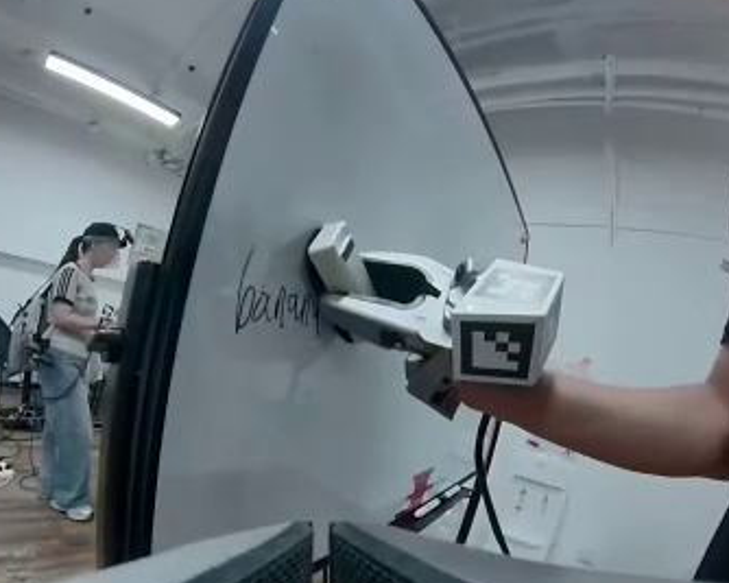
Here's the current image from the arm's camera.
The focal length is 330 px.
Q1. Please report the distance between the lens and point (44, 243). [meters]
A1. ~2.814 meters.

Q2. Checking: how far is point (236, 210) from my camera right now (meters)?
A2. ~0.251 meters.

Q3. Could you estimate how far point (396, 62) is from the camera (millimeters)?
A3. ~458 millimeters.

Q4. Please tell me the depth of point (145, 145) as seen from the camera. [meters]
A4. ~3.755 meters.

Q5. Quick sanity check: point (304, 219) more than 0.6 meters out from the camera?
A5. No.

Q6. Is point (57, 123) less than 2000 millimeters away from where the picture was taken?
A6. No.

